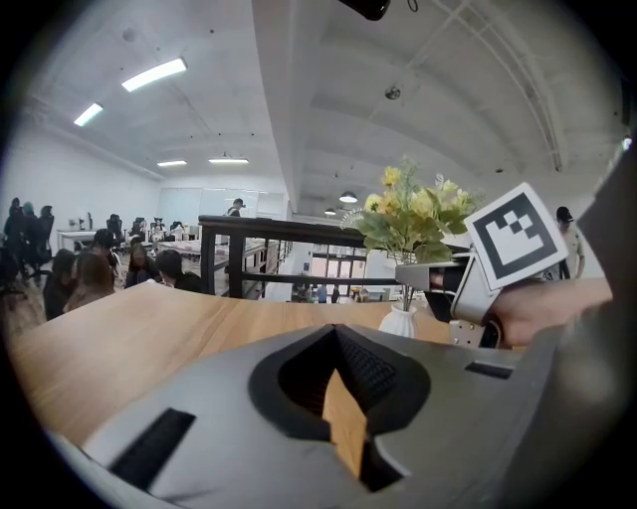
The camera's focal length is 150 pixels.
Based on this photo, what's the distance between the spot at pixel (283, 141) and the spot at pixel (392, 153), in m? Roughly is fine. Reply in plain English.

My estimate is 3.3 m.

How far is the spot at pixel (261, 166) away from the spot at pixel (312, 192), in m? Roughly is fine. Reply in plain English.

The distance is about 2.1 m.

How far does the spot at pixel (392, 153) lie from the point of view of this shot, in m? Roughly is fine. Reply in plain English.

I'd estimate 3.6 m.

